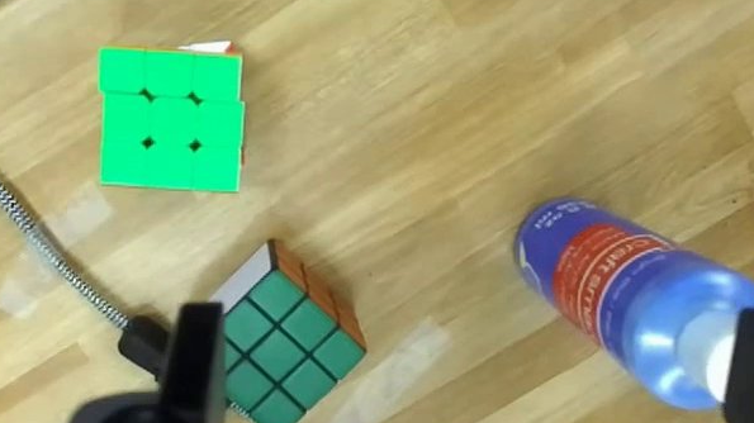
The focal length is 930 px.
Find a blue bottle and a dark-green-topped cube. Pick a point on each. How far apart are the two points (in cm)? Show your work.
Blue bottle: pixel (627, 298), depth: about 32.7 cm
Dark-green-topped cube: pixel (285, 346), depth: about 38.7 cm
Difference across the image: about 12.4 cm
Depth difference = 38.7 - 32.7 = 6.0 cm
Distance = sqrt(difference across the image^2 + depth difference^2) = sqrt(12.4^2 + 6.0^2) = 13.8 cm
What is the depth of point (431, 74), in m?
0.423
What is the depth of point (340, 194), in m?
0.433
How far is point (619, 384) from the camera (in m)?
0.464
